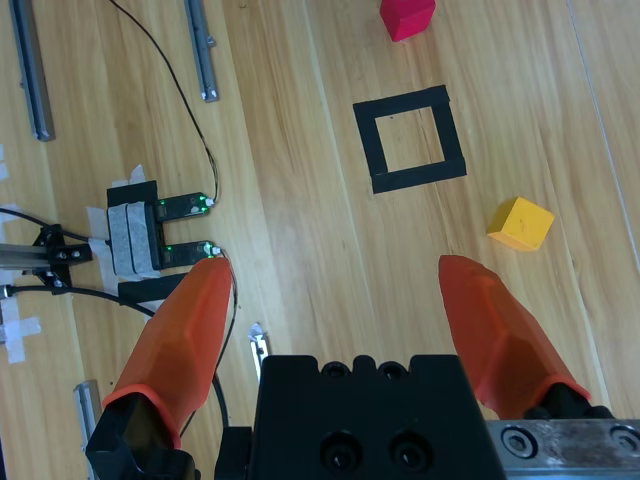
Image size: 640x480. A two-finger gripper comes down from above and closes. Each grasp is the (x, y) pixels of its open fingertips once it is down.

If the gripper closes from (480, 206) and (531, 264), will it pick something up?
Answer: Yes

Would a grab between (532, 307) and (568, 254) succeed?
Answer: No

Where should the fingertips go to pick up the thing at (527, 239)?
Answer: [[497, 259], [531, 196]]

